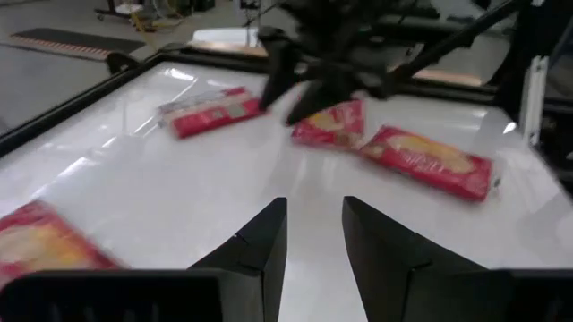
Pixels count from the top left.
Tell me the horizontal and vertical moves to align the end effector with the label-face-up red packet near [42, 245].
233 millimetres left and 103 millimetres down.
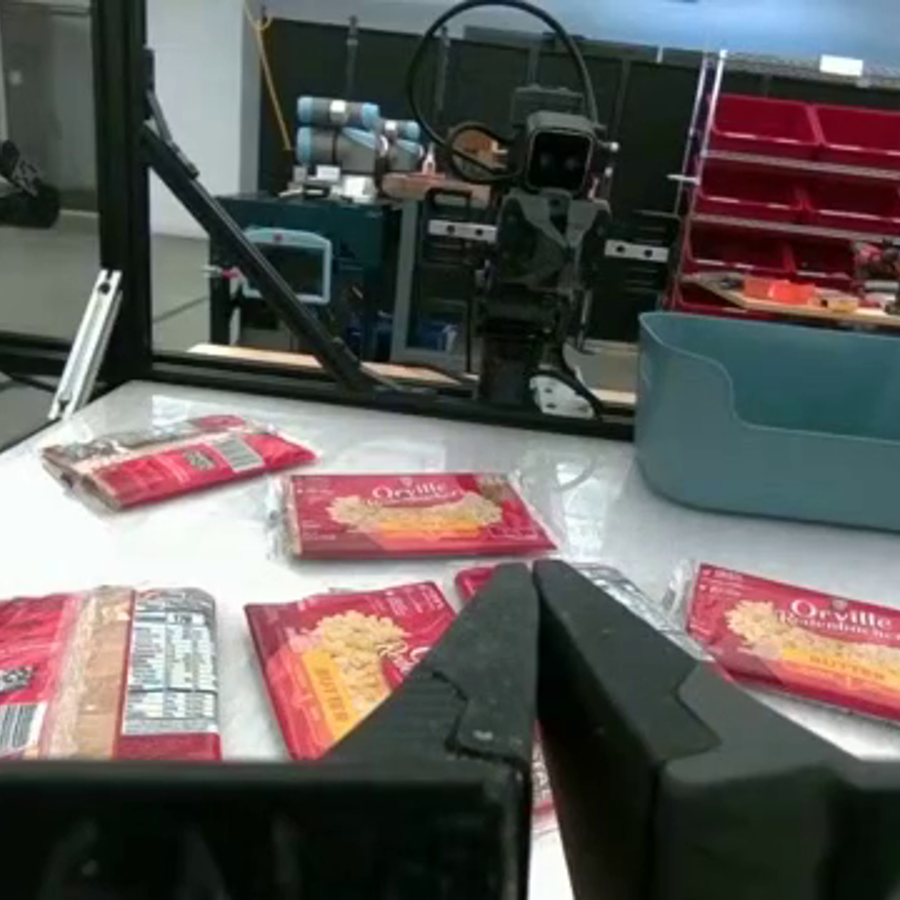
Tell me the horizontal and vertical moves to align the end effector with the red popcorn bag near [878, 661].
207 millimetres right and 184 millimetres down.
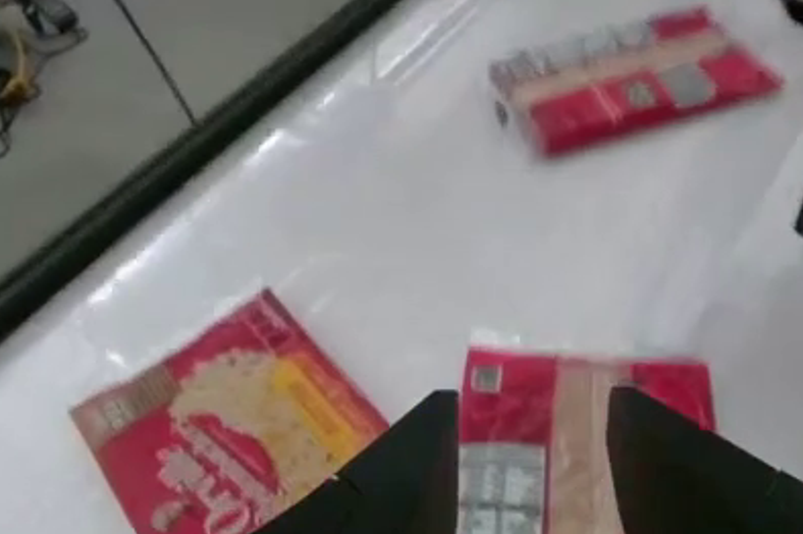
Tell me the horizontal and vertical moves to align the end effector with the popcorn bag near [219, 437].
119 millimetres left and 88 millimetres down.
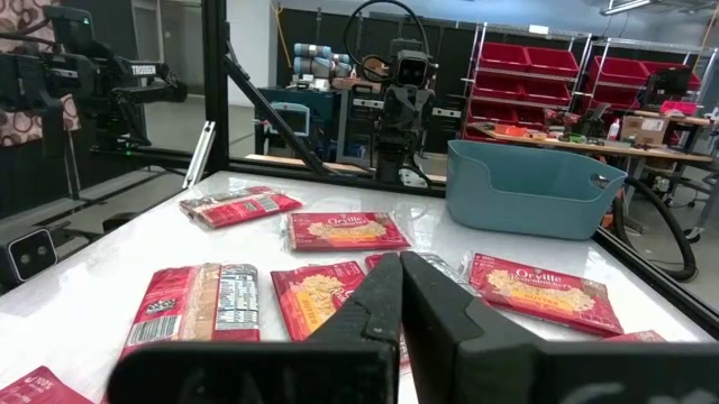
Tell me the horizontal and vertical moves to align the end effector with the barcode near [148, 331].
184 millimetres left and 145 millimetres down.
